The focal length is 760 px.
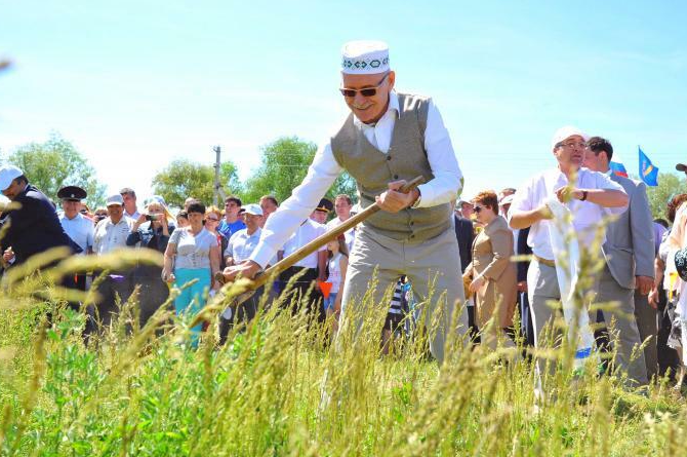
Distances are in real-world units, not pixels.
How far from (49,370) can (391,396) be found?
1.21 m

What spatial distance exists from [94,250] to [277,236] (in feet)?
22.6

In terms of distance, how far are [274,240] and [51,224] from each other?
160 inches

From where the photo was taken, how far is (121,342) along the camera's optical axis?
206 centimetres

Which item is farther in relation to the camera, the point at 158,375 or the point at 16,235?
the point at 16,235

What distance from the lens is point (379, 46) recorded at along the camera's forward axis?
165 inches

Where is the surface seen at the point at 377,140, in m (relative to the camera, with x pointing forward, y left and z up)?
(4.31, -0.19, 0.50)

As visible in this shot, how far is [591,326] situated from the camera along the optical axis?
2.02 m

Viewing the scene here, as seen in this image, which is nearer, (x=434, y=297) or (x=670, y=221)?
(x=434, y=297)

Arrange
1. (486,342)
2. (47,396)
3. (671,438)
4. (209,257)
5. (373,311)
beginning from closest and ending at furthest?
(671,438) → (486,342) → (373,311) → (47,396) → (209,257)

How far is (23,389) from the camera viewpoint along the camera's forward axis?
1.43 meters

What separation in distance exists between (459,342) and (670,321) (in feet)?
24.4

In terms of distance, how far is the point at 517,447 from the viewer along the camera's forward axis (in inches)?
77.9

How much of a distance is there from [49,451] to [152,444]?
32cm

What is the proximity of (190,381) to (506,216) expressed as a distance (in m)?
7.33

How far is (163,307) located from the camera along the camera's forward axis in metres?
1.66

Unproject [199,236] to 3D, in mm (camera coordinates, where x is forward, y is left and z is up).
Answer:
(9420, 1773, -100)

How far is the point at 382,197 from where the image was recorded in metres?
3.53

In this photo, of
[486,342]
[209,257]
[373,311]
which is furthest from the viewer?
[209,257]

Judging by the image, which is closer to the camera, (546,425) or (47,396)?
(546,425)

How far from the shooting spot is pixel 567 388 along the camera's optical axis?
1.82 m

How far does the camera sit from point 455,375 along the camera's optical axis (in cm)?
134

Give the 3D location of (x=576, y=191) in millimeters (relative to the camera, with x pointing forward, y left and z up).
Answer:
(4886, -1495, 237)
